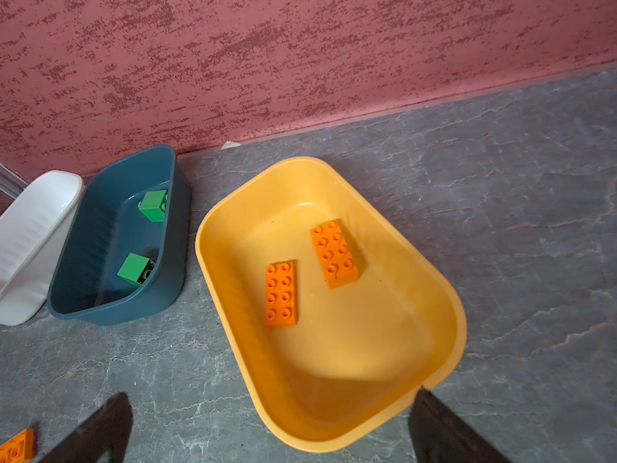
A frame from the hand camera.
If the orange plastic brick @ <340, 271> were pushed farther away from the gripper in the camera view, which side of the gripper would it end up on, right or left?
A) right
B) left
A)
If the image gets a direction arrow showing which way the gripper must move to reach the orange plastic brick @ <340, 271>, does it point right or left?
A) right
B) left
A)
